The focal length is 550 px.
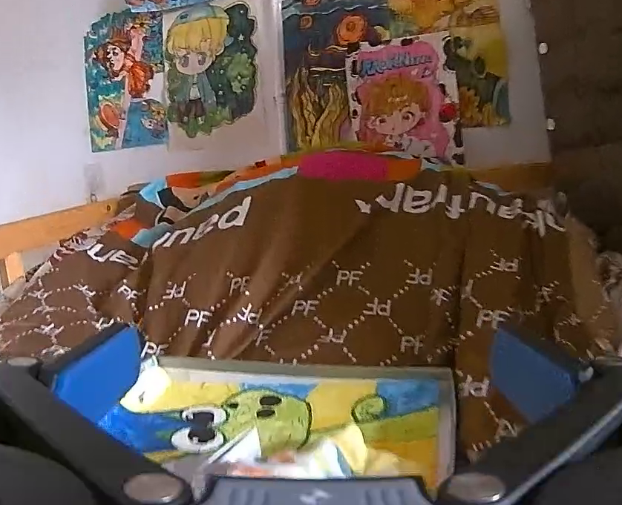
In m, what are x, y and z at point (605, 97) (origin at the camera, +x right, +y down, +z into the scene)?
(0.482, -0.243, 0.781)

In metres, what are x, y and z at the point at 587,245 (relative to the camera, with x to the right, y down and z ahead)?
(0.411, -0.002, 0.749)

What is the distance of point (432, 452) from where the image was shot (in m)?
0.480

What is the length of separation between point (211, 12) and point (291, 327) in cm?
93.6

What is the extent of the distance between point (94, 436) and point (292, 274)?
70.6cm

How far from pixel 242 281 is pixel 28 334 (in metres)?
0.309

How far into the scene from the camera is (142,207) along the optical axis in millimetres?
1173

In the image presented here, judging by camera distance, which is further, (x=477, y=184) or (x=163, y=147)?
(x=163, y=147)

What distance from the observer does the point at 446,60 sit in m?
1.192

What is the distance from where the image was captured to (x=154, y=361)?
2.131ft

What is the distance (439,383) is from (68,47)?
4.540 feet

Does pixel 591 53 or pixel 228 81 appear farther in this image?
pixel 228 81

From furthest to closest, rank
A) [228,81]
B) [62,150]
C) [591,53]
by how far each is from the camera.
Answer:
[62,150] > [228,81] > [591,53]

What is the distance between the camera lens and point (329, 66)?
125.7 centimetres

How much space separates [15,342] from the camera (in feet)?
2.079

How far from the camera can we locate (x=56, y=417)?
0.073 metres

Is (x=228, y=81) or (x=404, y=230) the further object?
(x=228, y=81)

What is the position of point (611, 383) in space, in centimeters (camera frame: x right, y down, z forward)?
(4.9, 2.3, 7.9)

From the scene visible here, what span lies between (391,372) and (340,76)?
2.820ft

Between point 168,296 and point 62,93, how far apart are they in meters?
0.978

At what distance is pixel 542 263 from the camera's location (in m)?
0.719

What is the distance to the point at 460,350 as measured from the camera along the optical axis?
1.907 feet

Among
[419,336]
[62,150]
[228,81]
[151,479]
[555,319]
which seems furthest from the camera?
[62,150]
